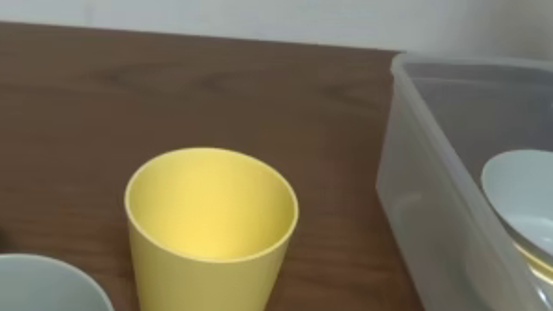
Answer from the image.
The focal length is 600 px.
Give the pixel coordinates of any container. (426,186)
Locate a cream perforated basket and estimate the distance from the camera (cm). No cream perforated basket in view, so I can't say.
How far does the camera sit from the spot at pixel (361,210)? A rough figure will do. Close to 41 cm.
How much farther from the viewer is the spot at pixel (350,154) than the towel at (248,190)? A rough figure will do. I can't tell, because I don't see any towel.
